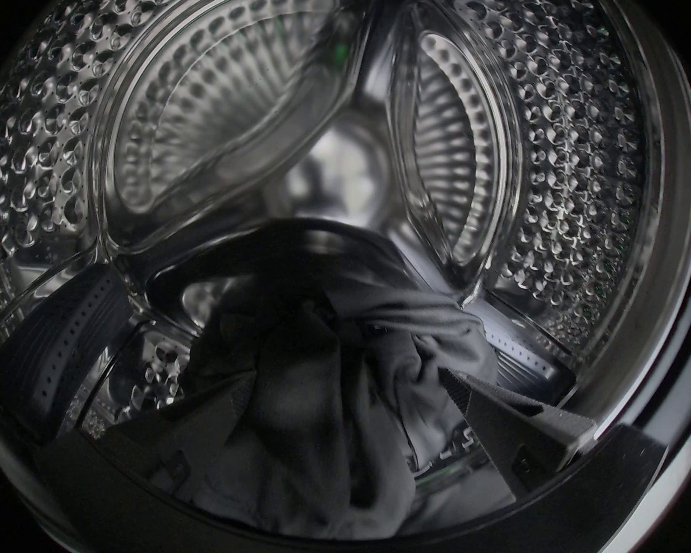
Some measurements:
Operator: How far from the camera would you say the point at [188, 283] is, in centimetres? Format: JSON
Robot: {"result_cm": 17.1}
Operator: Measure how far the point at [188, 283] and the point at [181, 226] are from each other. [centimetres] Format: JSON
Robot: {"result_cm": 6.6}
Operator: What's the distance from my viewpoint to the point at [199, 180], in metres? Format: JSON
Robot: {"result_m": 0.119}
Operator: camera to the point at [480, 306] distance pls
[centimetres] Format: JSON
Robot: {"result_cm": 24.3}
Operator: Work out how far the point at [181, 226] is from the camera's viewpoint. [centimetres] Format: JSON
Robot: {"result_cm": 13.4}
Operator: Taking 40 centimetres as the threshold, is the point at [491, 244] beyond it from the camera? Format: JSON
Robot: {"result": false}
